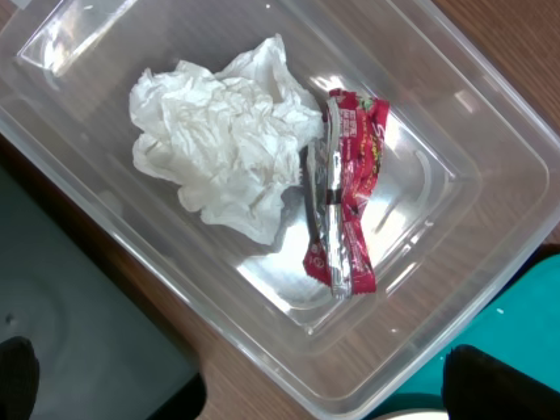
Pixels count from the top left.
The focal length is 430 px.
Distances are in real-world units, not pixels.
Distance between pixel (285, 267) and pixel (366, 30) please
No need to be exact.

174 millimetres

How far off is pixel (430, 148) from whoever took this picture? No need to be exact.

319 millimetres

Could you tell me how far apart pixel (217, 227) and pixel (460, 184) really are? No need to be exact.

180 millimetres

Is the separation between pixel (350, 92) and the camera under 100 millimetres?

No

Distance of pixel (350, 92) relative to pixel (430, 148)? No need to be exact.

79 millimetres

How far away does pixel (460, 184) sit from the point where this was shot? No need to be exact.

321 millimetres

